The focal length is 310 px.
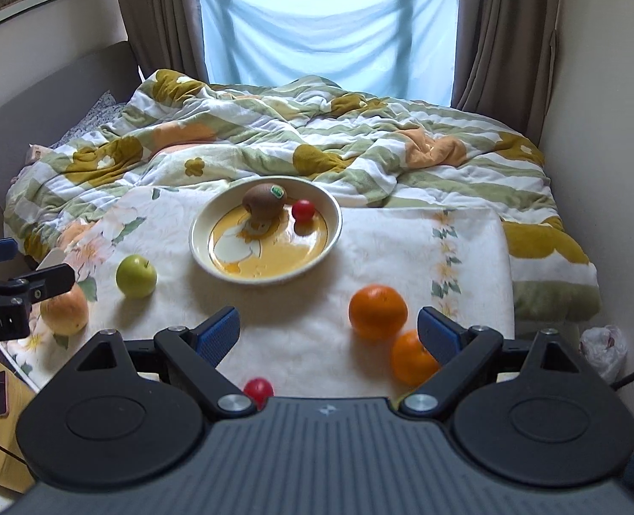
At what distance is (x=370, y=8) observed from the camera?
1.096 m

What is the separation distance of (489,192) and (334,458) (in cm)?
85.5

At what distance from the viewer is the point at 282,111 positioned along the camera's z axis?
106.0cm

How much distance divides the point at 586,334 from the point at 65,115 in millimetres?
2023

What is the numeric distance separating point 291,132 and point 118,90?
1.148m

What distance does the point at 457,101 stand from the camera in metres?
1.226

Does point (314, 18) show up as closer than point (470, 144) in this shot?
No

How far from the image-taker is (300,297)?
1.162 feet

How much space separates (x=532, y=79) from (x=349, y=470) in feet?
4.921

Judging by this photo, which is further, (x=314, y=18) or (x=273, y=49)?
(x=273, y=49)

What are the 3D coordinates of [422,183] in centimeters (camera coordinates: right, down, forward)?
(28.4, -19.8, 80.7)

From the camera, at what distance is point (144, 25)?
3.740 ft

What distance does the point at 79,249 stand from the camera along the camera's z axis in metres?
0.417

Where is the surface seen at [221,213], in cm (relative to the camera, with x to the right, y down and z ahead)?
(-13.7, -6.2, 43.8)

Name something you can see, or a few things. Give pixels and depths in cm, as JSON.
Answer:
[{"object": "kiwi", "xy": [264, 202], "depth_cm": 41.2}, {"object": "peach-coloured fruit", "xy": [65, 310], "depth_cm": 28.6}, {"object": "floral cloth", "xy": [408, 247], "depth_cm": 39.7}, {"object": "plate", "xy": [331, 234], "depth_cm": 39.5}, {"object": "small red tomato", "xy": [302, 209], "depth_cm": 41.4}, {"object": "green apple", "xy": [136, 275], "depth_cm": 33.2}]

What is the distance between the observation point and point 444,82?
1.275 m

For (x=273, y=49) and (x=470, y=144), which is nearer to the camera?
(x=470, y=144)

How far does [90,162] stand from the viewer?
2.902 feet
